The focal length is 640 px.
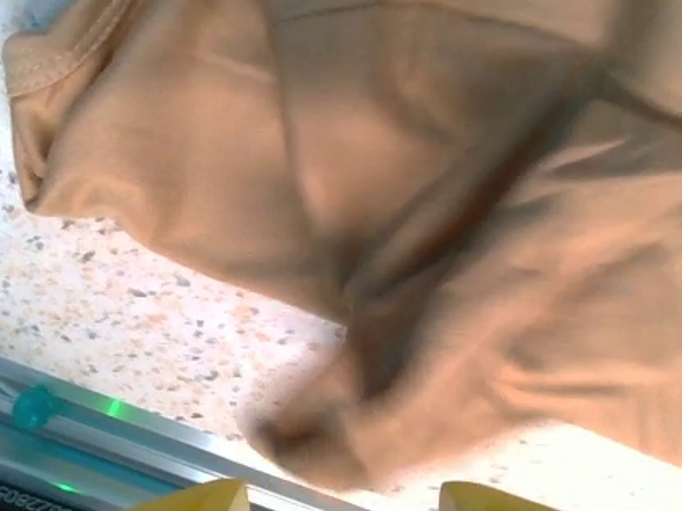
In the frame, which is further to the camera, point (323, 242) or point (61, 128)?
point (323, 242)

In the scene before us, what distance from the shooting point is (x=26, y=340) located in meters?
0.203

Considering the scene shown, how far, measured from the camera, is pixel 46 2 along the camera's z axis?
0.164 meters

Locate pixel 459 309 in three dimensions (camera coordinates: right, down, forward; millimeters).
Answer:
(34, 15, 181)

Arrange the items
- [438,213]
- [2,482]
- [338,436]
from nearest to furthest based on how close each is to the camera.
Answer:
[438,213], [338,436], [2,482]

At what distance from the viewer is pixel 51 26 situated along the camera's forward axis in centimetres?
15.6

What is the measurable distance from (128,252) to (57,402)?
0.080m

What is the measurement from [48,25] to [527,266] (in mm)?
144

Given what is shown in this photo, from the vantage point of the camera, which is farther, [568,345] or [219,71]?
[568,345]

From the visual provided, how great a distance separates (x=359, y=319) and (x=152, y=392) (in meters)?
0.075

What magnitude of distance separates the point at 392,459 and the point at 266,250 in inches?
3.16

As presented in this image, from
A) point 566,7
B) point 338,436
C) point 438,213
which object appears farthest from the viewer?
point 338,436

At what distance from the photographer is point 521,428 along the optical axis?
200mm

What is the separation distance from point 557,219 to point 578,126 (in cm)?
2.5

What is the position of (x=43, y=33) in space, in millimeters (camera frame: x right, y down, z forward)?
(-72, -53, 153)

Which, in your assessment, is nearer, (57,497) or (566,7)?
(566,7)

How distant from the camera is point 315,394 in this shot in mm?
200

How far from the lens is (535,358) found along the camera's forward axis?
0.190 meters

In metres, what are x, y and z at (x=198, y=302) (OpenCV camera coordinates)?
(-0.044, 0.015, 0.193)

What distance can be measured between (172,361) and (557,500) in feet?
0.443

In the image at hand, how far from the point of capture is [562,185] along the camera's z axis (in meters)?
0.171

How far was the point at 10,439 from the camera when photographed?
0.763 feet

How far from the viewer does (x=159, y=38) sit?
166 mm
